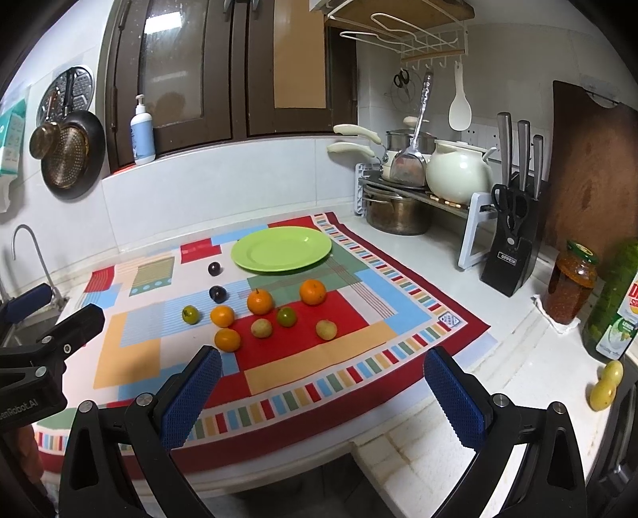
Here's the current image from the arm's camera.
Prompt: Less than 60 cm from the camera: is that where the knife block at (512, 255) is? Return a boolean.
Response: True

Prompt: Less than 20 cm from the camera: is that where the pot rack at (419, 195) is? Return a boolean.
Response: False

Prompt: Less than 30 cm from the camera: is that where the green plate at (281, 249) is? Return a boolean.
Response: False

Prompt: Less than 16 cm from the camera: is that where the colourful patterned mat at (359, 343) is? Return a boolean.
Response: False

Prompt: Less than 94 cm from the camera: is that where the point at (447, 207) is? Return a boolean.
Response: True

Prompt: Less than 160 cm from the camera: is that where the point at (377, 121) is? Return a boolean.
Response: True

